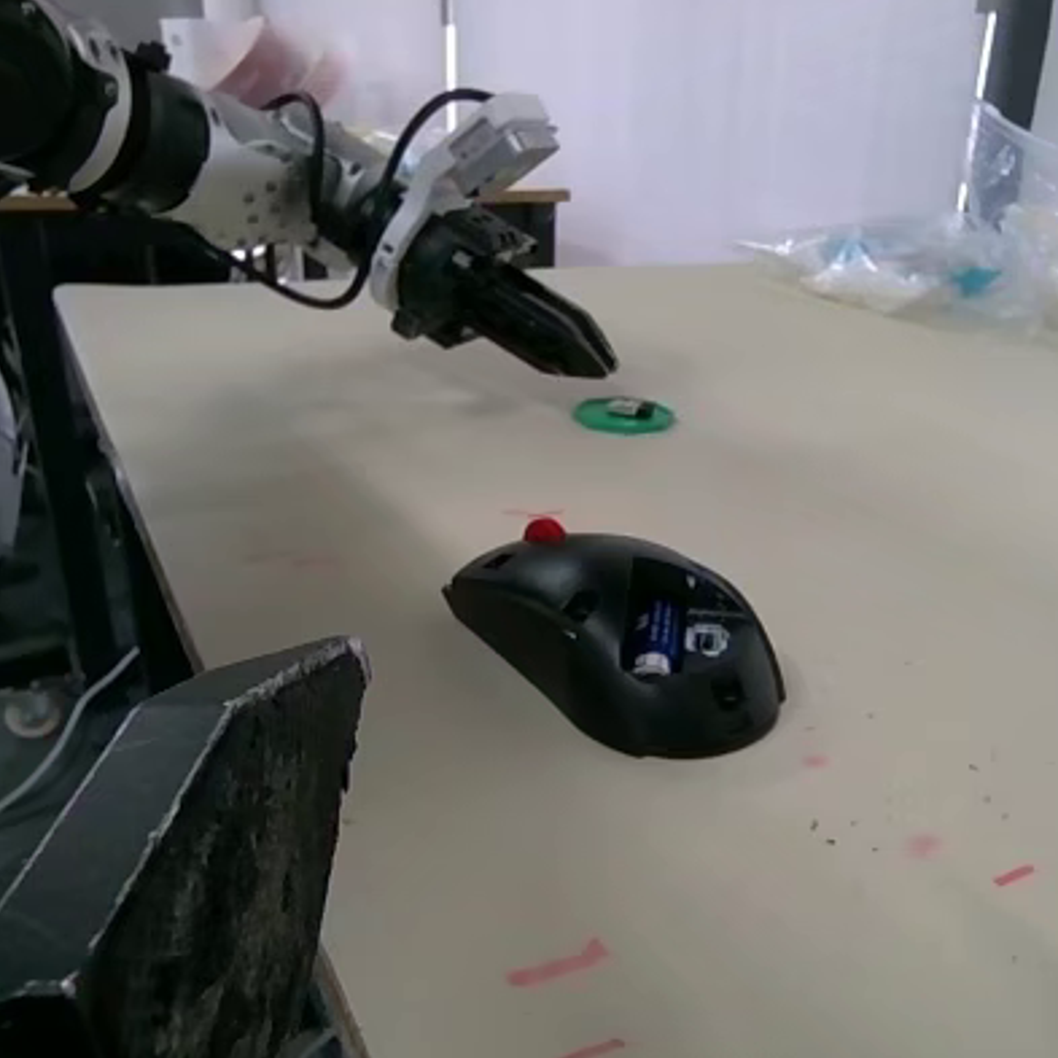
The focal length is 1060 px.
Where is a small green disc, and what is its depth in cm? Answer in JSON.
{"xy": [615, 415], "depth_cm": 50.6}
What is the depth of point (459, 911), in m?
0.21
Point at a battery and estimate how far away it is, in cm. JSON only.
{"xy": [658, 639], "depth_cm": 27.3}
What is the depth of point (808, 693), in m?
0.29
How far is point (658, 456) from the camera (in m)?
0.47
